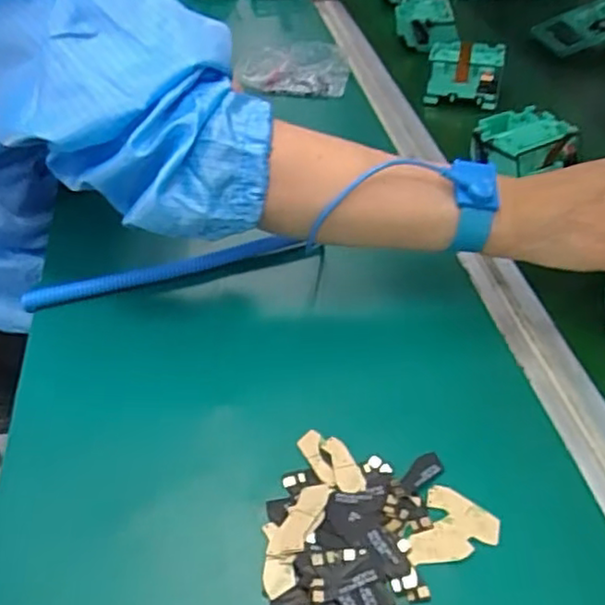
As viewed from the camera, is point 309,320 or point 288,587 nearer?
point 288,587

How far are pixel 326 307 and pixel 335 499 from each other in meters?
0.162

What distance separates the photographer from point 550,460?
356mm

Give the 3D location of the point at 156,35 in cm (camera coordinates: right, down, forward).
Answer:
(-8.4, -15.4, 37.7)

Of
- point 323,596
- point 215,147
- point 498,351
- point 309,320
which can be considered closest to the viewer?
point 323,596

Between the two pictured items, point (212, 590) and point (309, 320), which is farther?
point (309, 320)

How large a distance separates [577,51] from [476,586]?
0.728 meters

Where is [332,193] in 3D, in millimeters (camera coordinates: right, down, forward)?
(17, -63, 380)

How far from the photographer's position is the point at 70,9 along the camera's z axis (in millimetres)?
365

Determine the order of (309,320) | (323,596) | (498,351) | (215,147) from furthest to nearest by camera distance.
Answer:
(309,320) > (498,351) > (215,147) > (323,596)

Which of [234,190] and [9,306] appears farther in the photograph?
[9,306]

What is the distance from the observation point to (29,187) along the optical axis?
0.560m

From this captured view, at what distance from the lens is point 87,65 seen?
367 mm

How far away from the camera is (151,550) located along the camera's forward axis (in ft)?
1.062

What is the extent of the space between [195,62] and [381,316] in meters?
0.200

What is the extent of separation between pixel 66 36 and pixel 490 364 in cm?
31.2

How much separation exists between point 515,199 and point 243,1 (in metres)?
0.718

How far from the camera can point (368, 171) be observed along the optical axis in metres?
0.383

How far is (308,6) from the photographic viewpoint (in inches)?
37.18

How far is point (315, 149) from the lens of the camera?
0.384 meters

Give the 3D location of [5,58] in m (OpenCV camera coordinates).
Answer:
(-0.178, -0.146, 0.393)

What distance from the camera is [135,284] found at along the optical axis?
0.466 meters

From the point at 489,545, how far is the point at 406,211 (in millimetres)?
189
